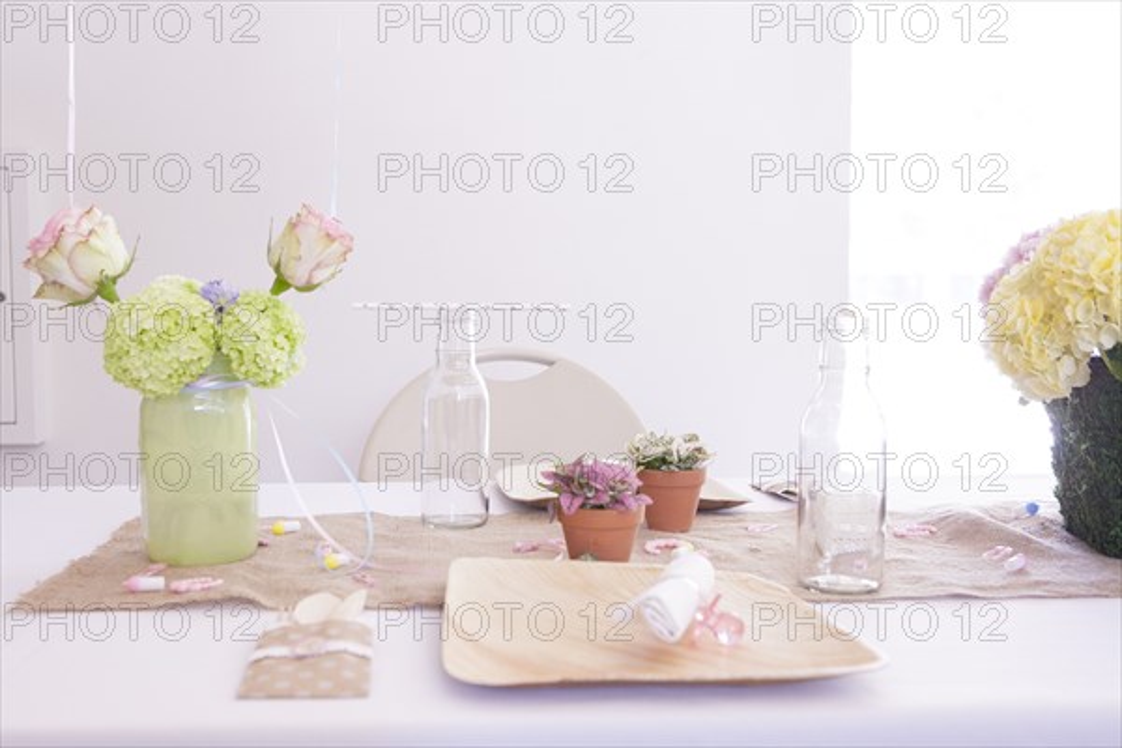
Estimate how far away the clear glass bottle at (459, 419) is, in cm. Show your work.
Edge pixels: (455, 309), (454, 529)
Real size ~ 24.0 cm
Apparent size = sqrt((455 - 454)**2 + (529 - 309)**2) = 220 px
Focal length ~ 1130 px
Distance = focal length * real size / apparent size = 1130 * 24.0 / 220 = 123.3 cm
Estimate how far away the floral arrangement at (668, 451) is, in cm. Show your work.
Edge pixels: (626, 451), (710, 453)
Real size ~ 8.4 cm
Apparent size = sqrt((710 - 626)**2 + (453 - 451)**2) = 84 px
Distance = focal length * real size / apparent size = 1130 * 8.4 / 84 = 113.0 cm
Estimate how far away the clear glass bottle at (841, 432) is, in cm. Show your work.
Edge pixels: (843, 304), (841, 594)
Real size ~ 25.3 cm
Apparent size = sqrt((843 - 841)**2 + (594 - 304)**2) = 290 px
Distance = focal length * real size / apparent size = 1130 * 25.3 / 290 = 98.6 cm
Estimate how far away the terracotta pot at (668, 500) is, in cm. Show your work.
Edge pixels: (638, 477), (706, 477)
Real size ~ 6.7 cm
Apparent size = 706 - 638 = 68 px
Distance = focal length * real size / apparent size = 1130 * 6.7 / 68 = 111.3 cm
